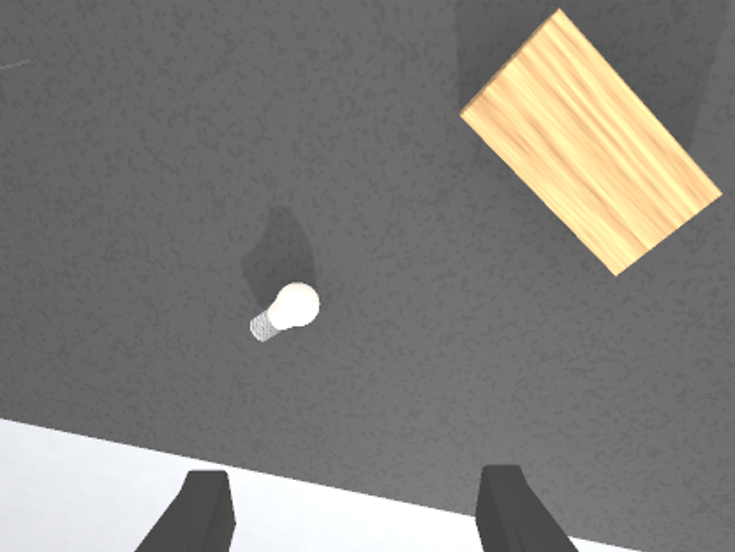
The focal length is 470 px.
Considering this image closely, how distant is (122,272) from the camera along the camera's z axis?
0.23 m

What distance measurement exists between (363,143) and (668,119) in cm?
11.2

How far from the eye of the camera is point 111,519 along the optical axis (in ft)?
5.59

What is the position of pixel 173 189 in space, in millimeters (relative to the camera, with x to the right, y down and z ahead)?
(-86, -38, 211)

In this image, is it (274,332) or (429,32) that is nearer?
(429,32)

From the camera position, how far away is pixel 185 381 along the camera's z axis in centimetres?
24.8

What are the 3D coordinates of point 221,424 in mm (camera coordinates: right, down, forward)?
(-80, 81, 254)

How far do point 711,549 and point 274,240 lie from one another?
0.882 ft

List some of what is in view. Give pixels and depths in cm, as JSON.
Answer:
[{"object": "block", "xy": [587, 145], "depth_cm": 14.9}, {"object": "bulb", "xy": [286, 311], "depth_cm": 20.1}]

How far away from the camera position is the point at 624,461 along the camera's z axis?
8.70 inches

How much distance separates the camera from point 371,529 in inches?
59.64

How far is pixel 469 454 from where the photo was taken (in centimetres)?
23.4

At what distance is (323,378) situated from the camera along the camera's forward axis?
9.17 inches

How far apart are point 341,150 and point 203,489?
137 millimetres

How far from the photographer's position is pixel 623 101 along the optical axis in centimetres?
14.4

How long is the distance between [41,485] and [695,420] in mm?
2132
